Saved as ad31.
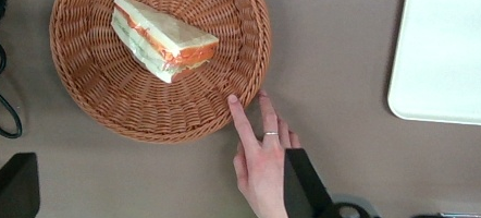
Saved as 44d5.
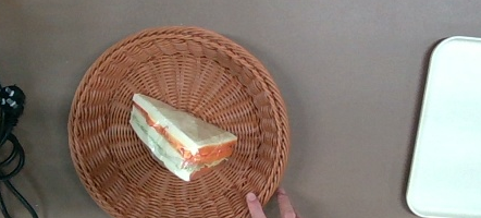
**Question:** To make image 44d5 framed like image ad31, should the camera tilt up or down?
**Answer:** down

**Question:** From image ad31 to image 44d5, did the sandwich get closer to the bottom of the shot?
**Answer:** yes

